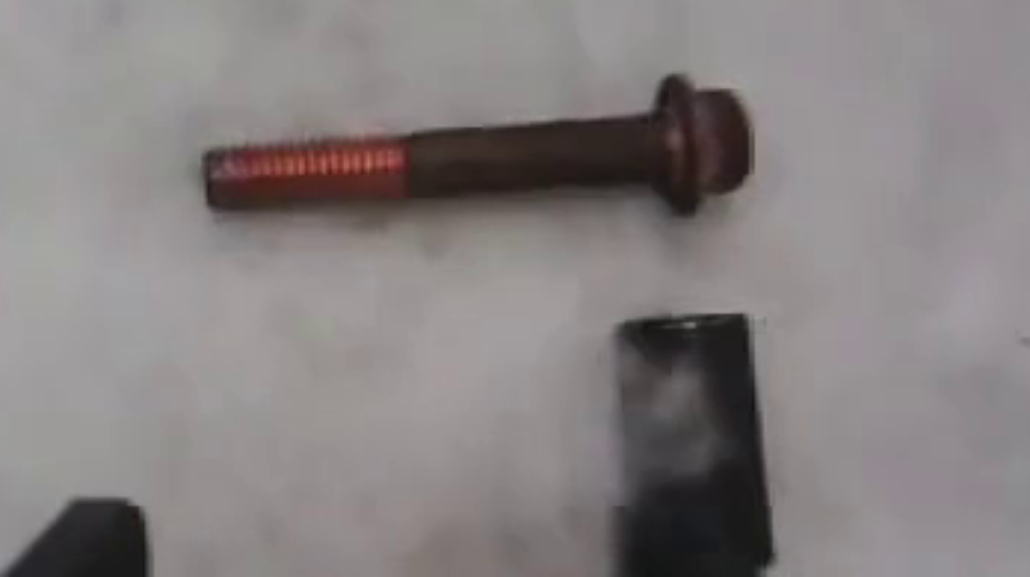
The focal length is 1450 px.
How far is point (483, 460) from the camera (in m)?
0.200
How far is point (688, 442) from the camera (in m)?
0.196
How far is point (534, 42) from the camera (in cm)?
21.0
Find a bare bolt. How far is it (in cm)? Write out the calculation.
Pixel: (688, 149)
Edges: (232, 144), (750, 144)
Apparent size = 750 - 232 = 518 px
True size ≈ 7.1 cm
Distance from the camera = focal length * true size / apparent size = 1450 * 7.1 / 518 = 19.9 cm
